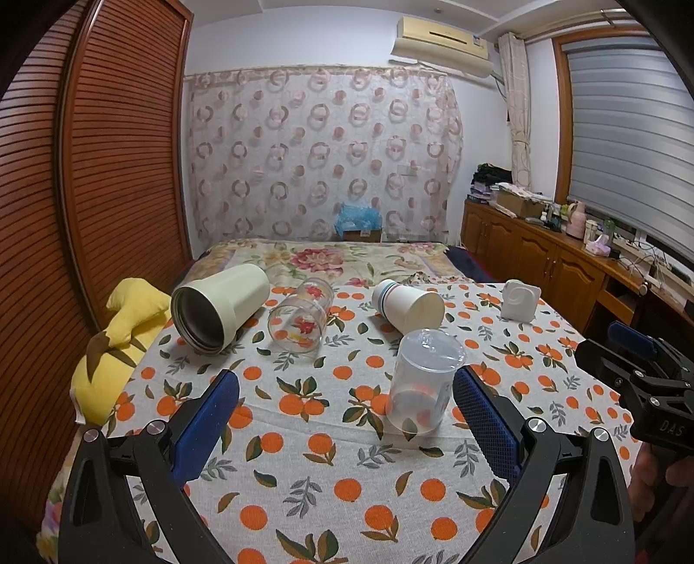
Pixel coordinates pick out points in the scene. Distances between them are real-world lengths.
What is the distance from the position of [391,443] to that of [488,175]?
7.490 feet

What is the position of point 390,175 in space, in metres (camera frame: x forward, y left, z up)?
(2.020, -0.358, 0.989)

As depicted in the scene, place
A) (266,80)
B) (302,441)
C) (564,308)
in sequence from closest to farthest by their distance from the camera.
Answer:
(302,441) → (564,308) → (266,80)

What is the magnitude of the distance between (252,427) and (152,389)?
0.447ft

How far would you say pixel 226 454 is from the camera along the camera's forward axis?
182 millimetres

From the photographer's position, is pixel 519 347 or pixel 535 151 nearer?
pixel 519 347

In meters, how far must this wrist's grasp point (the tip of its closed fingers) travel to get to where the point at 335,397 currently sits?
0.140

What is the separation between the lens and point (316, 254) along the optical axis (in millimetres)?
1371

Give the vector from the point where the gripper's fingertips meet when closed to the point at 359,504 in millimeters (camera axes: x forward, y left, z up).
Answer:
(23, -10, -121)

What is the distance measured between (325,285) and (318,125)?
1.944m

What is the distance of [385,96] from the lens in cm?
169.0

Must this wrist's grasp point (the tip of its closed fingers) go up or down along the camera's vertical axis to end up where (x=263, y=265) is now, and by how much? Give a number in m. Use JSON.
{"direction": "up", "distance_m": 0.174}

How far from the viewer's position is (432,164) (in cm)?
196.6

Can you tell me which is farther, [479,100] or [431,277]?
[479,100]

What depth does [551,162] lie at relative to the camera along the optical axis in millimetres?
1431

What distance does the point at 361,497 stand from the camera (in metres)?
0.160

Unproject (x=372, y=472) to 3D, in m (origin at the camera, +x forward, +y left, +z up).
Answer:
(0.180, -0.021, -0.142)

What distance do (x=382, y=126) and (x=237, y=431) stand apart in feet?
7.303

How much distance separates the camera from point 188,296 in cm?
29.4

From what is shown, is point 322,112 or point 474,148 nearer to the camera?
point 322,112

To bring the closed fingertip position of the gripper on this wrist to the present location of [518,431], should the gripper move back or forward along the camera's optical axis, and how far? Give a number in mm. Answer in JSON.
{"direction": "back", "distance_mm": 69}

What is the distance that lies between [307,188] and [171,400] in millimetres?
2043

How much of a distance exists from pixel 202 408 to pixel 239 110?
2.300 m

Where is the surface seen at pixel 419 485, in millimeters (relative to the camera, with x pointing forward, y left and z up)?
(167, -58, -150)

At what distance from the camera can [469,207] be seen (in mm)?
2112

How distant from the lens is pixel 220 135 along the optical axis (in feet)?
5.543

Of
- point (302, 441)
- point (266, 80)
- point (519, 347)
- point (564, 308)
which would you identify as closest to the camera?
point (302, 441)
